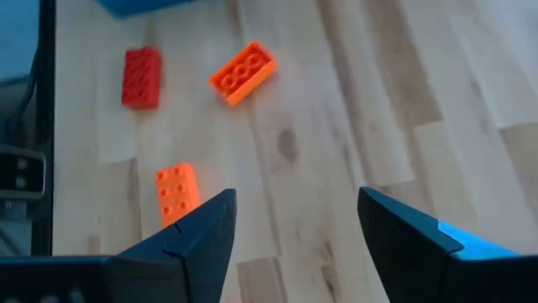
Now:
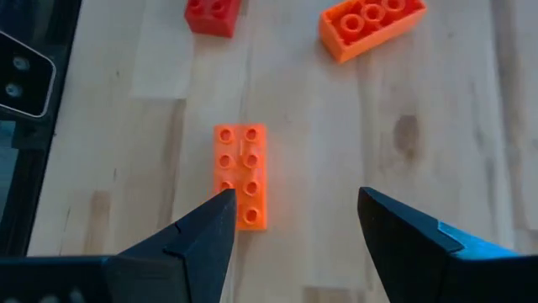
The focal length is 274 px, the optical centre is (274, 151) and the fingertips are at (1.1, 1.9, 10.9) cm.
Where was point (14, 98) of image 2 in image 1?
[22, 188]
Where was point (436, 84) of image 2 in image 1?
[301, 105]
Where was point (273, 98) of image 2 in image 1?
[192, 142]
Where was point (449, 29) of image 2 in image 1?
[302, 63]
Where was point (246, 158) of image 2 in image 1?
[176, 188]
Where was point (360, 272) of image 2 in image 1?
[270, 242]
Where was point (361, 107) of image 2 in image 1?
[253, 133]
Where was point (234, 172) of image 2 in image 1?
[170, 199]
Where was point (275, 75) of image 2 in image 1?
[191, 126]
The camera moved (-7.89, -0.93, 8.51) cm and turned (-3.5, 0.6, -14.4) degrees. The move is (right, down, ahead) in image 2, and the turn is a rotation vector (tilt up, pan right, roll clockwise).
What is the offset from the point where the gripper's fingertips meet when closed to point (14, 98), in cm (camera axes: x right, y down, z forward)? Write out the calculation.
Same point in image 1: (22, 188)
Lens distortion: small
Corrected for the turn = (22, 188) rotated by (3.5, -0.6, 14.4) degrees = (17, 107)
Parallax in y = 107 - 98 = 9 px, too small to triangulate
Estimated depth ≈ 16.4 cm
Right of the camera ≈ -15.8 cm
Down from the camera ≈ -3.2 cm
From the fingertips = (right, down, depth) - fingertips = (-15.8, -3.2, 16.4) - (1.1, 1.9, 10.9) = (-16.9, -5.1, 5.5) cm
Would the fingertips close on that exact spot? no
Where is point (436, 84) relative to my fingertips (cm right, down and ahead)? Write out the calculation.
Same point in image 1: (301, 105)
Lens distortion: small
Corrected for the turn = (301, 105) rotated by (3.5, -0.6, 14.4) degrees = (311, 96)
Parallax in x = 311 - 436 = -125 px
Pixels from centre = 311 - 274 = 37 px
Depth = (focal length × move right - pixels from centre × move ahead) / parallax = (274 × (-7.89) - 37 × 8.51) / (-125) = (-2161.86 - 314.87) / (-125) = -2476.73 / (-125) = 19.8 cm
Right of the camera ≈ 11.9 cm
Down from the camera ≈ -4.9 cm
From the fingertips = (right, down, depth) - fingertips = (11.9, -4.9, 19.8) - (1.1, 1.9, 10.9) = (10.8, -6.8, 8.9) cm
Would the fingertips close on that exact spot? no
